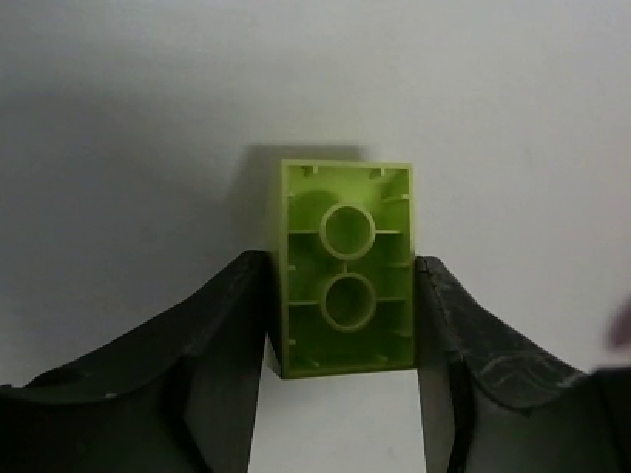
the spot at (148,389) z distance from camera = 3 inches
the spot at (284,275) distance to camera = 5 inches
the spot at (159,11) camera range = 5 inches
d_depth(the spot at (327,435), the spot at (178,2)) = 3 inches
